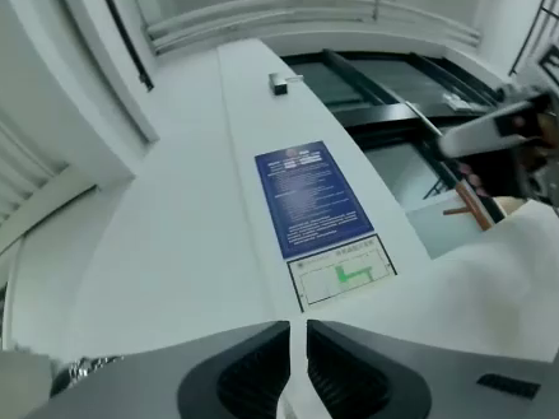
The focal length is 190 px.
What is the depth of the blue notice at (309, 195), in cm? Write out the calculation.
Physical size ~ 28.7 cm
Opposite edges: (269, 208), (346, 184)
Apparent size = sqrt((346 - 269)**2 + (208 - 184)**2) = 81 px
Depth = focal length * physical size / apparent size = 190 * 28.7 / 81 = 67.3 cm
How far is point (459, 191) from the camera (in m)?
0.53
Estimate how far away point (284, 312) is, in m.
0.50
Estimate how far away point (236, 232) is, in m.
0.61
